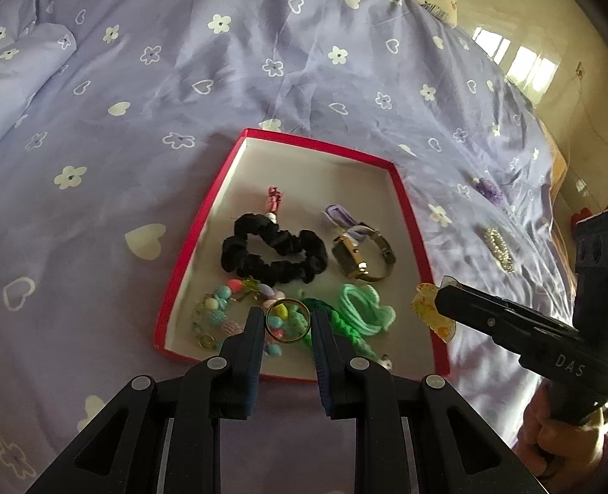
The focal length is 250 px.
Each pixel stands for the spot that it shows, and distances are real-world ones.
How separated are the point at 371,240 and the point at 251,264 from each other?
0.131m

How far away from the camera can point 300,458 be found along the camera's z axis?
0.106 m

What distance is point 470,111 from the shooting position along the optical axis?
1.591 feet

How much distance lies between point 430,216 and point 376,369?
31.0 centimetres

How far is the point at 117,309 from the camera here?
0.142m

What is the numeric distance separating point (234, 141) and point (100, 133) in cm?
19.2

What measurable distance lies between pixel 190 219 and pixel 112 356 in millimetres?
135

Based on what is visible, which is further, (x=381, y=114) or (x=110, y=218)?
(x=381, y=114)

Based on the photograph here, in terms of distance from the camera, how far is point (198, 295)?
0.577 feet

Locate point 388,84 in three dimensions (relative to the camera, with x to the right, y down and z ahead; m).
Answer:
(0.194, -0.362, 0.463)

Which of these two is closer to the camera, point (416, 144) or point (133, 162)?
point (133, 162)

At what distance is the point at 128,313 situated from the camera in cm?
14.4

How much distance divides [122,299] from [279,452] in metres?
0.148

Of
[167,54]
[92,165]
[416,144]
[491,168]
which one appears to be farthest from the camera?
[491,168]

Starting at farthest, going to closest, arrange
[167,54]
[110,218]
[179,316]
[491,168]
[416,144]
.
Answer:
[491,168] → [416,144] → [167,54] → [110,218] → [179,316]

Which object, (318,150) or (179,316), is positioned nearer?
(179,316)

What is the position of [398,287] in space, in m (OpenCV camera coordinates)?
(0.091, 0.038, 0.230)

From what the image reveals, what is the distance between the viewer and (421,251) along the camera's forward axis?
0.780 ft

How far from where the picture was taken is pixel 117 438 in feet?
0.129

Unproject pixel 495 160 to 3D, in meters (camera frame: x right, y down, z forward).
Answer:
(0.567, -0.254, 0.554)

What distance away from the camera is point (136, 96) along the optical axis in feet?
0.943

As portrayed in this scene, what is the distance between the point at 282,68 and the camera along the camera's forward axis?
0.395 m

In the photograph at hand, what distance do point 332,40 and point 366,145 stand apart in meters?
0.253
